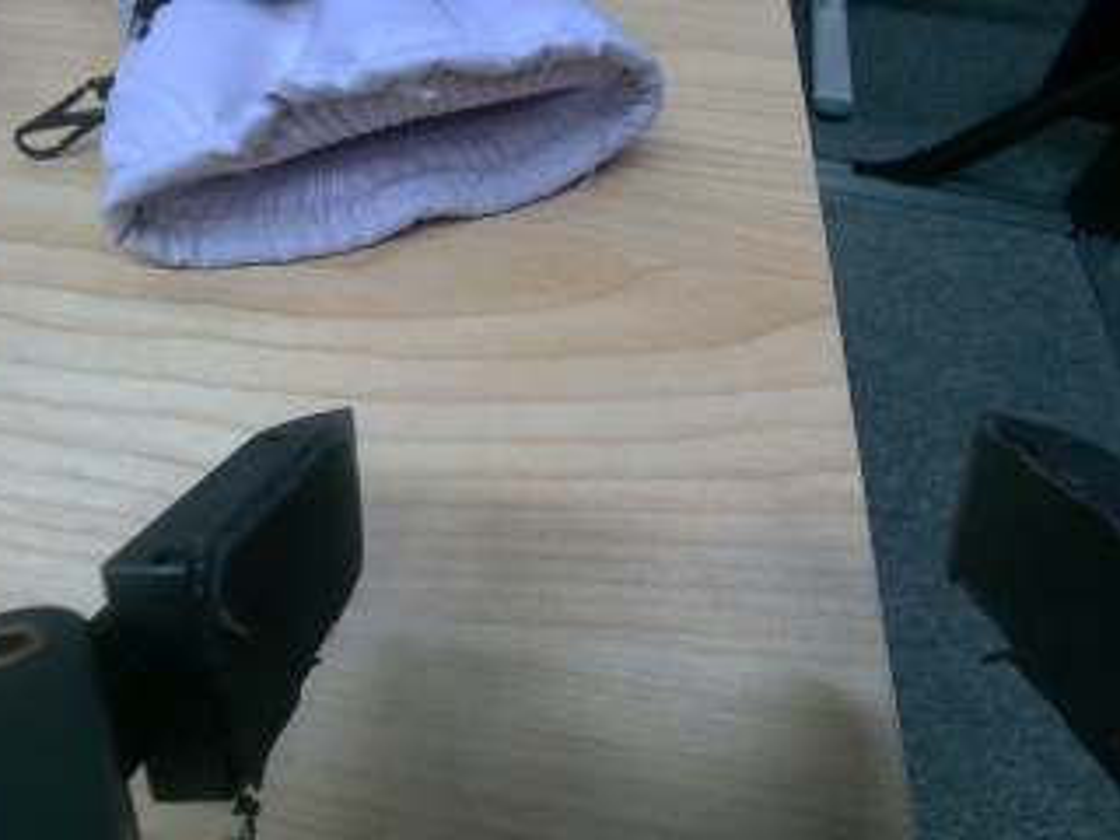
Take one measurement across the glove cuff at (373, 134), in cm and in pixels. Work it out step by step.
True span ~ 10.9 cm
Edges: (103, 134), (638, 134)
Span in pixels = 638 - 103 = 535 px
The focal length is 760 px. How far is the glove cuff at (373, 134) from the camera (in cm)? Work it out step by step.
Depth = focal length * true span / span in pixels = 760 * 10.9 / 535 = 15.5 cm
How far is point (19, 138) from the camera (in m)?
0.173
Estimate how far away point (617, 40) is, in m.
0.156
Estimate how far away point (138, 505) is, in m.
0.122
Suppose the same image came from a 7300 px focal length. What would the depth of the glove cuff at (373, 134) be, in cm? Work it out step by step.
Depth = focal length * true span / span in pixels = 7300 * 10.9 / 535 = 148.7 cm
